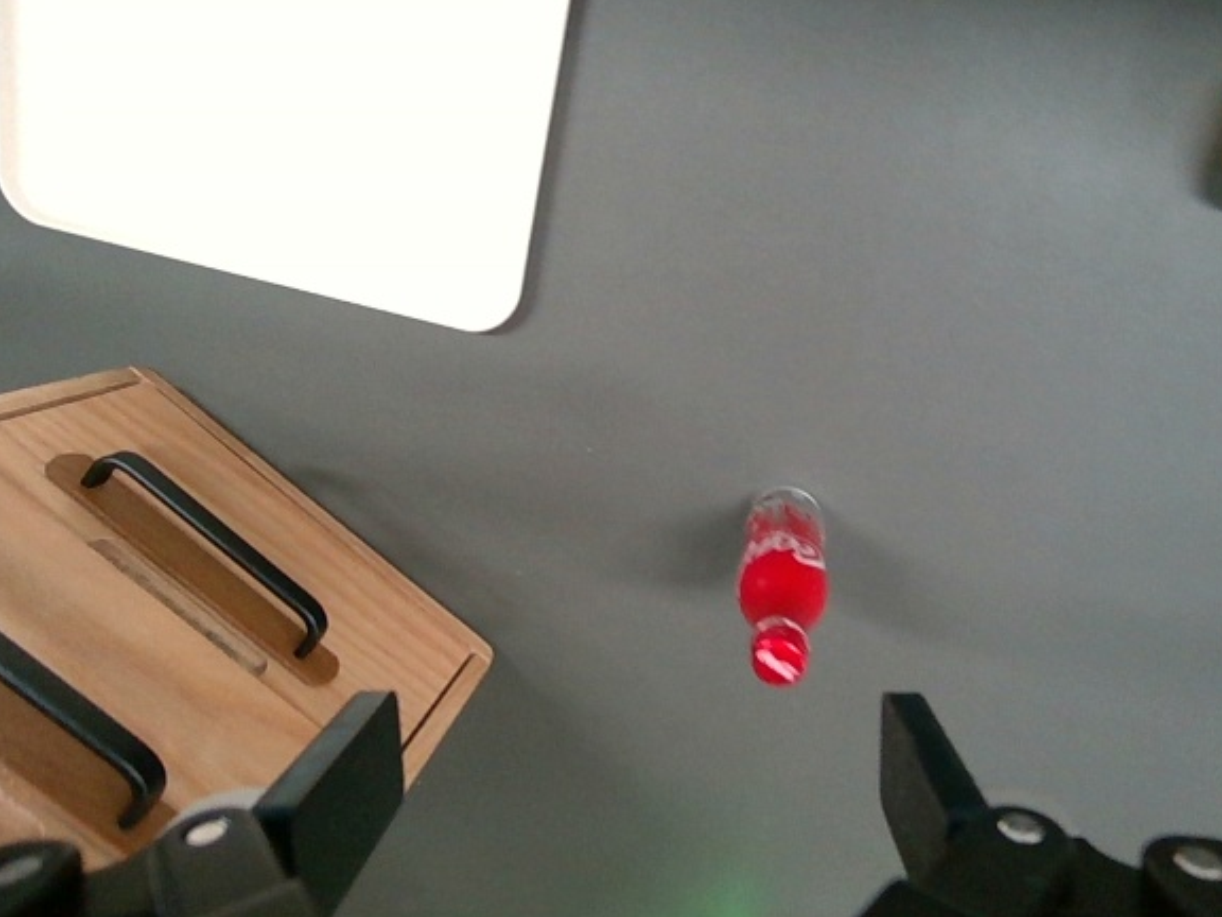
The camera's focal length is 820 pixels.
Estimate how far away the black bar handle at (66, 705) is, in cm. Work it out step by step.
Real size ≈ 9.4 cm
Opposite edges: (13, 641), (152, 807)
Size in the image = √((152 − 13)² + (807 − 641)²) = 217 px
Distance = focal length × real size ÷ size in the image = 820 × 9.4 ÷ 217 = 35.5 cm
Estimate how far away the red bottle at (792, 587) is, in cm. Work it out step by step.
Real size ≈ 5.2 cm
Opposite edges: (737, 587), (828, 587)
Size in the image = 828 − 737 = 91 px
Distance = focal length × real size ÷ size in the image = 820 × 5.2 ÷ 91 = 46.9 cm
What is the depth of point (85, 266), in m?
0.588
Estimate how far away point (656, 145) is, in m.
0.522
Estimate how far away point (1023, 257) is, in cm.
51.7
